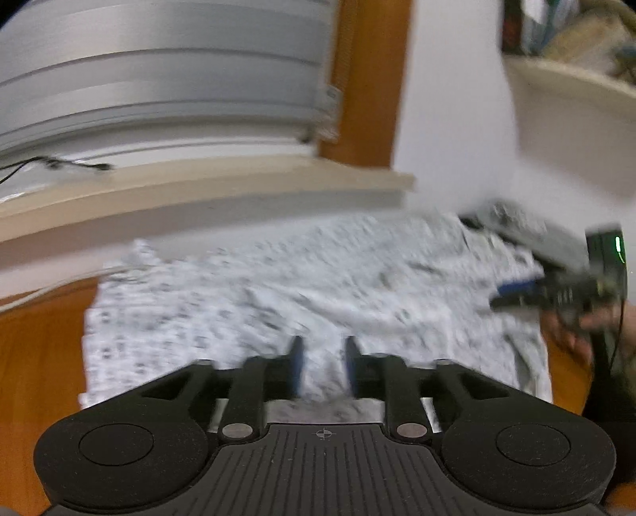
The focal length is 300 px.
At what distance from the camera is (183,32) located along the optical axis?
0.884 feet

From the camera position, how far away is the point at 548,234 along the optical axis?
0.58 meters

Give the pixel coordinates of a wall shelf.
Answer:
[575, 74]

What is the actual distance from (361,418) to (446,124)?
1.820ft

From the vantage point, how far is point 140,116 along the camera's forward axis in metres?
0.30

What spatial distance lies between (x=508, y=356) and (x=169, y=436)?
12.29 inches

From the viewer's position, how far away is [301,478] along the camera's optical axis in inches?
1.77

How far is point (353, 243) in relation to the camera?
1.394ft

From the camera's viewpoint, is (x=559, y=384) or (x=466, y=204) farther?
(x=466, y=204)

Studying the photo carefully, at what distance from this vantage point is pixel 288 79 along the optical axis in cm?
39.3

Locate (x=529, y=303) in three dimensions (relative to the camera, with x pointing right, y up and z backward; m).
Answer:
(0.219, -0.035, -0.263)

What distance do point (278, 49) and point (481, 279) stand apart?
45.7cm

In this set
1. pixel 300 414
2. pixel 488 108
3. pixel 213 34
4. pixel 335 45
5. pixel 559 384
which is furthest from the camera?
pixel 488 108

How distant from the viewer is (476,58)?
471 mm

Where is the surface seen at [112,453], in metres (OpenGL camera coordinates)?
(-0.046, -0.039, -0.043)

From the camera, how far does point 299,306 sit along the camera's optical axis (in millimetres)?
291

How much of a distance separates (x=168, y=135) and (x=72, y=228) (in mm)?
184

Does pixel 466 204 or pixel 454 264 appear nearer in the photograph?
pixel 454 264
